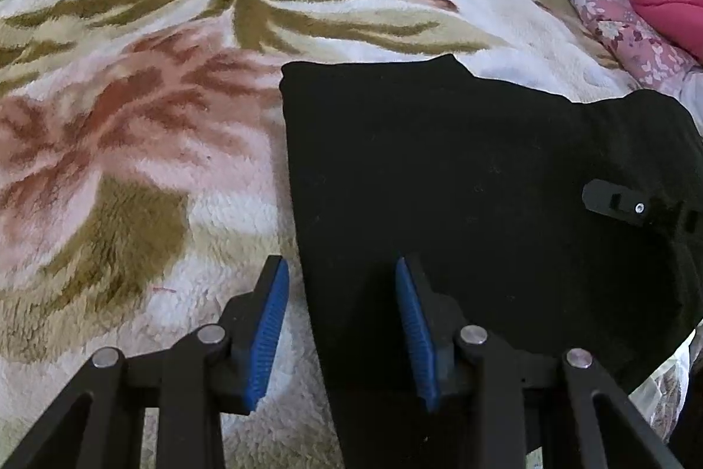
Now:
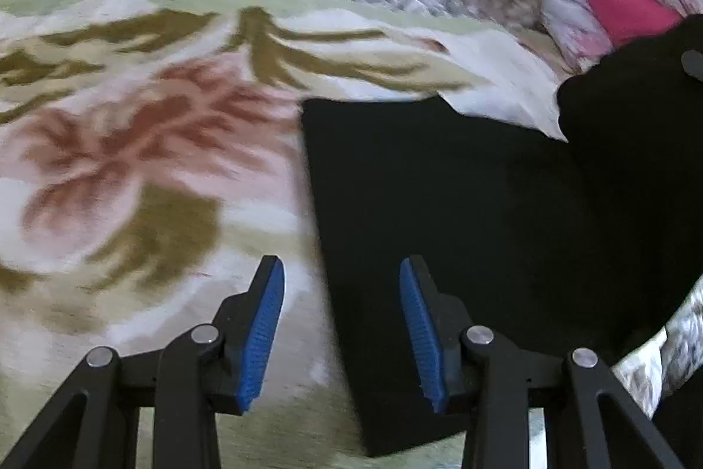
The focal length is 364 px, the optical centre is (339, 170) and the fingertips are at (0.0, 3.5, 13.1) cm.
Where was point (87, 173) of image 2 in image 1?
[48, 167]
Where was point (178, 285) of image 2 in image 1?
[136, 303]
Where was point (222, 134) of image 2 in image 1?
[195, 112]
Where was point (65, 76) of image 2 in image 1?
[30, 59]
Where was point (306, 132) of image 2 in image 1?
[284, 101]
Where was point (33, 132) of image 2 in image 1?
out of view
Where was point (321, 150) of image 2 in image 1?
[300, 123]
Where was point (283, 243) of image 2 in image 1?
[260, 242]
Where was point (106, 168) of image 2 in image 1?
[67, 160]
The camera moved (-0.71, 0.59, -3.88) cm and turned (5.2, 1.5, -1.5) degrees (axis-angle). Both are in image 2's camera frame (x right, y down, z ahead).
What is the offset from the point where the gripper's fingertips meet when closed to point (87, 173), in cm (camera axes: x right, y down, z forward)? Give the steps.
In image 1: (48, 167)
Lens distortion: too large to triangulate
Depth by eye ~ 18.6 cm
Right of the camera ~ -15.6 cm
Down from the camera ~ 0.2 cm
From the fingertips = (right, down, depth) - fingertips = (-15.6, 0.2, 18.6) - (0.0, 3.5, 13.1) = (-15.6, -3.3, 5.5) cm
Between the fingers? no
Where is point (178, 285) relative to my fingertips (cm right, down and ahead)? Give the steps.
In image 1: (136, 303)
Lens distortion: too large to triangulate
Depth by eye ~ 14.4 cm
Right of the camera ~ -7.1 cm
Down from the camera ~ 5.0 cm
From the fingertips = (right, down, depth) - fingertips = (-7.1, 5.0, 14.4) - (0.0, 3.5, 13.1) = (-7.1, 1.5, 1.3) cm
Between the fingers? no
